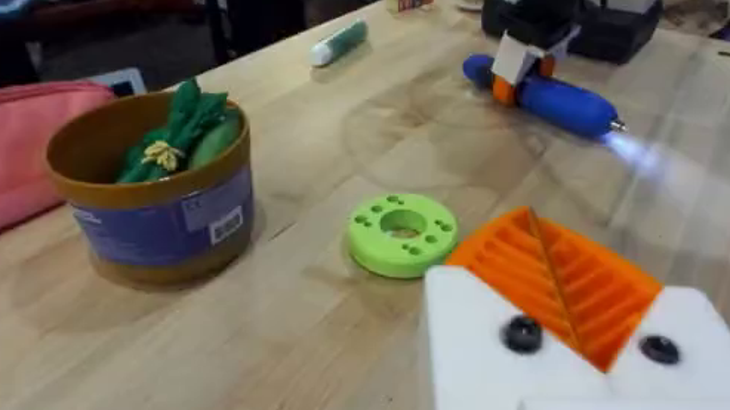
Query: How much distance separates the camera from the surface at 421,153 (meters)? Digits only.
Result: 0.56
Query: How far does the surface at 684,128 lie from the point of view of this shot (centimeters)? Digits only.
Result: 58
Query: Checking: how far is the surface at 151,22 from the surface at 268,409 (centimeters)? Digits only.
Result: 381
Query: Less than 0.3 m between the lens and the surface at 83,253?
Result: no
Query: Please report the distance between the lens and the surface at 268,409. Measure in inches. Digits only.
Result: 13
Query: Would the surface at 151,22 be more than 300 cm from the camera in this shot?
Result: yes
